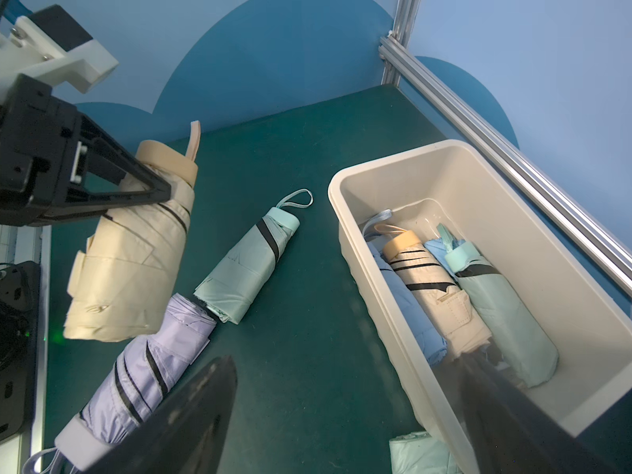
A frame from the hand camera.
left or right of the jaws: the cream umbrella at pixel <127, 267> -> That's left.
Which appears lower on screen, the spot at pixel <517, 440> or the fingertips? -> In the 2D image, the spot at pixel <517, 440> appears lower than the fingertips.
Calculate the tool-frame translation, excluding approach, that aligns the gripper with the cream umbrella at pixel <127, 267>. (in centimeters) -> The gripper should go 16.2 cm to the left and 2.7 cm down.
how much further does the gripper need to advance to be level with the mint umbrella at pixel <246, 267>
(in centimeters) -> Looks like 23.8 cm.
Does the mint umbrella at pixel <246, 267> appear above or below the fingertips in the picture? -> The mint umbrella at pixel <246, 267> appears above the fingertips in the picture.
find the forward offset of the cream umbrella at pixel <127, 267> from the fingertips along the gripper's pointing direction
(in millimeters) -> It's 100 mm.
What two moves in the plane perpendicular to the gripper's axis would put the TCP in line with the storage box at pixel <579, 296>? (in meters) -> Aligning the claw with the storage box at pixel <579, 296> in the end effector's frame takes 0.261 m to the right and 0.110 m down.
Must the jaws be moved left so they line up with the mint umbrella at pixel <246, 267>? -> Yes
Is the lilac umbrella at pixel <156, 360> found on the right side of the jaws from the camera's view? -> No
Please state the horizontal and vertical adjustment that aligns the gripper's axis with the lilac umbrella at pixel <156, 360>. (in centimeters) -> The sideways and vertical offset from the gripper's axis to the lilac umbrella at pixel <156, 360> is 20.8 cm to the left and 16.9 cm down.
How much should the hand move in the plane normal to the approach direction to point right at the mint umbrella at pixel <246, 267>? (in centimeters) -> In the tool frame, pointing the fingers straight at the mint umbrella at pixel <246, 267> calls for a shift of 13.4 cm to the left and 12.3 cm down.
